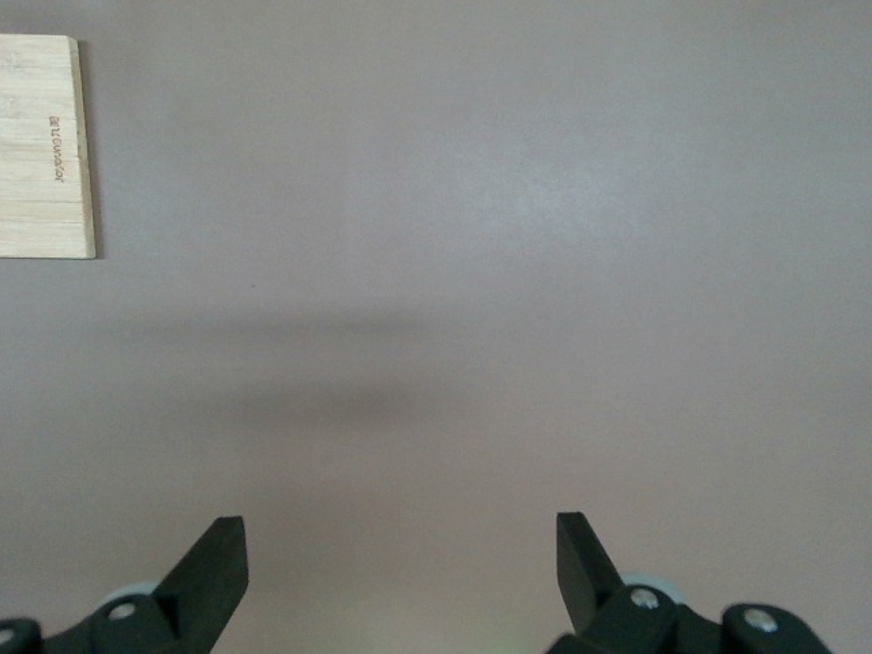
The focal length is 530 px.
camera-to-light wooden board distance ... 0.590 m
